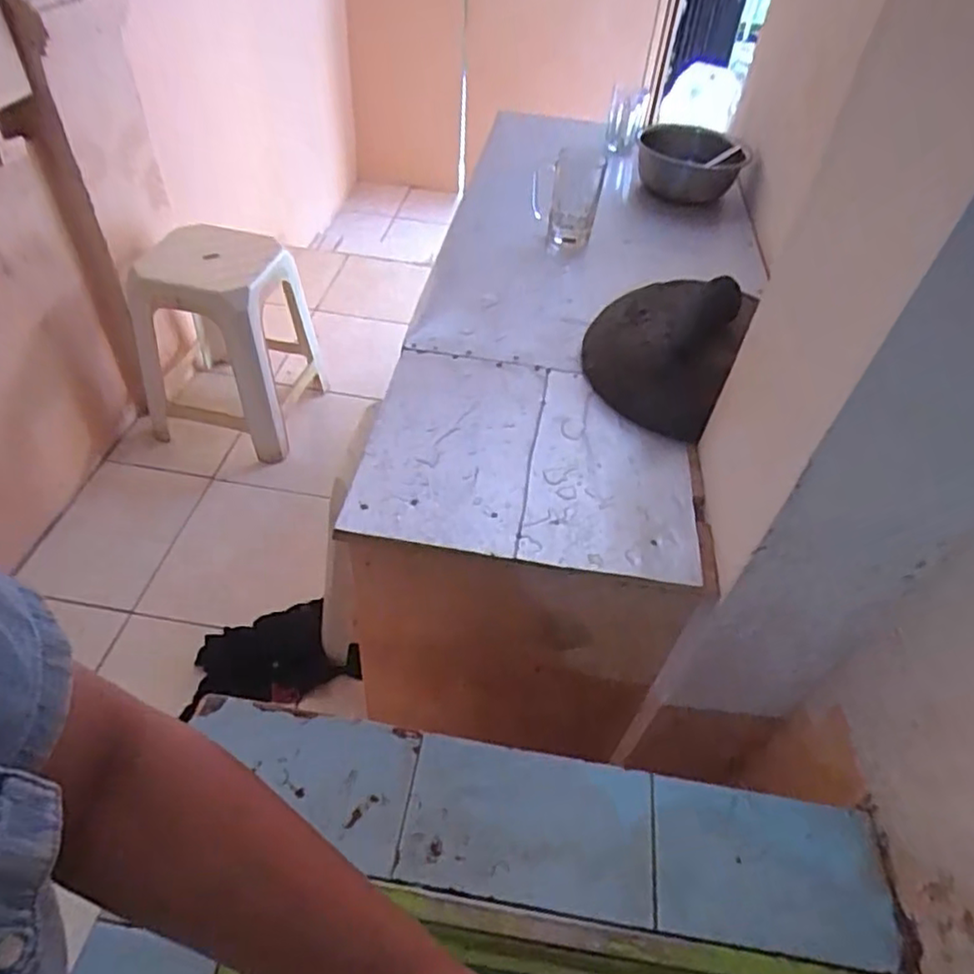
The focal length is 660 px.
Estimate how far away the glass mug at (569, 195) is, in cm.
103.9
